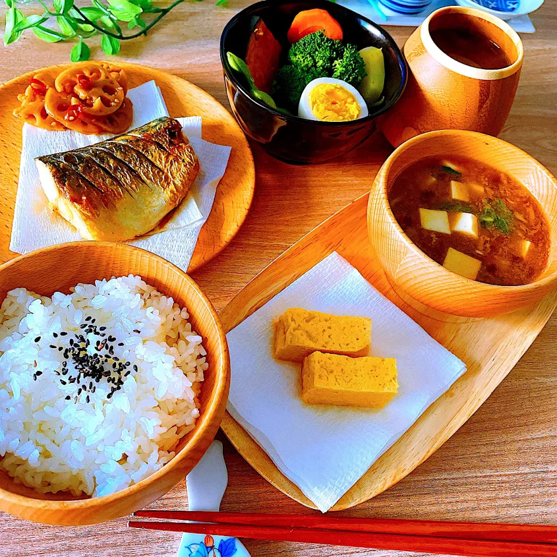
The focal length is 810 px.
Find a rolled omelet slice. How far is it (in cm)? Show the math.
Location: (348, 380)
Endpoints: (301, 379), (398, 383)
Size in pixels = √((398 − 301)² + (383 − 379)²) = 97 px
Physical size ≈ 6.3 cm
Distance from the camera = focal length × physical size ÷ size in pixels = 810 × 6.3 ÷ 97 = 52.6 cm
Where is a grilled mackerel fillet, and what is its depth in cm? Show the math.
Location: (121, 181)
Endpoints: (49, 203), (195, 156)
Size in pixels = √((195 − 49)² + (203 − 156)²) = 153 px
Physical size ≈ 11.5 cm
Distance from the camera = focal length × physical size ÷ size in pixels = 810 × 11.5 ÷ 153 = 60.9 cm
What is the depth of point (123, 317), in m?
0.519
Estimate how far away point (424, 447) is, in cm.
53.8
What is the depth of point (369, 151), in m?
0.687
